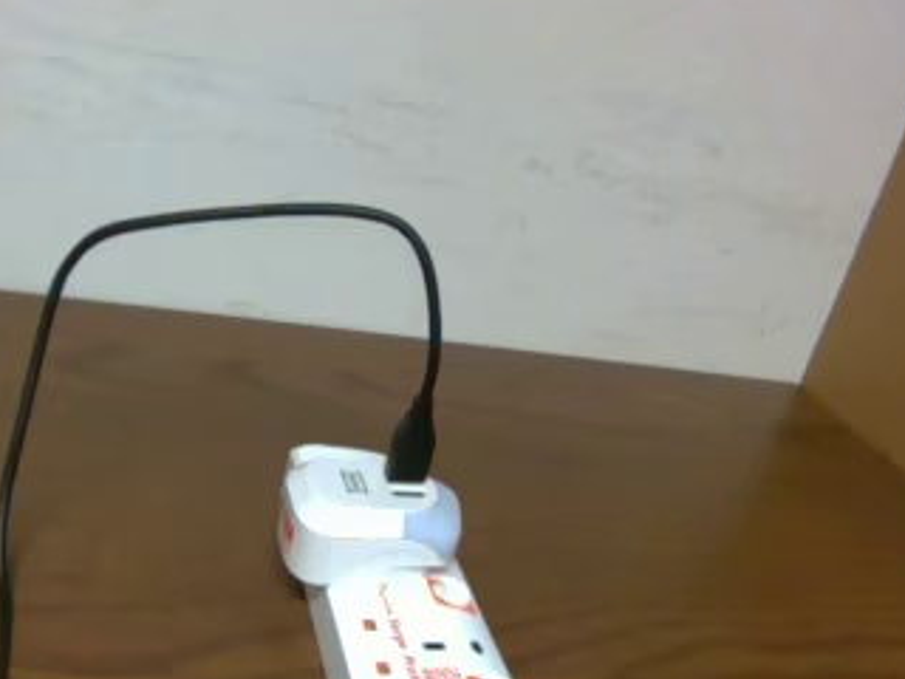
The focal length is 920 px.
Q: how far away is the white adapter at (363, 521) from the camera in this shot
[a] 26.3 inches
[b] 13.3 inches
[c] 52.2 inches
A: [b] 13.3 inches
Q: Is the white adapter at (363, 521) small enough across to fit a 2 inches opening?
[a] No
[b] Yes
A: [a] No
